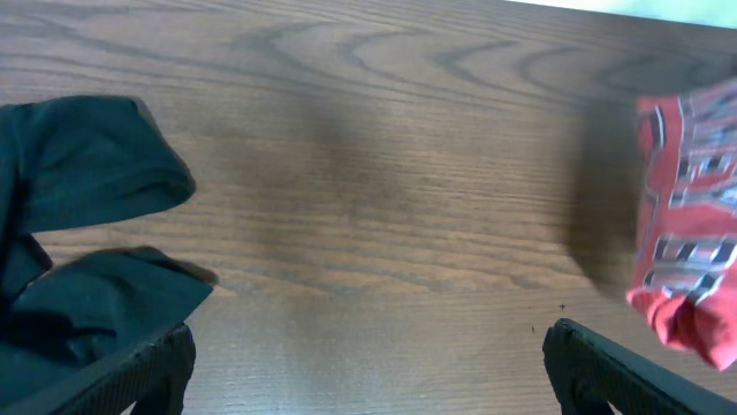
how much distance between gripper fingers and the dark garment at pixel (93, 172)
(1) 63 cm
(2) 29 cm
2
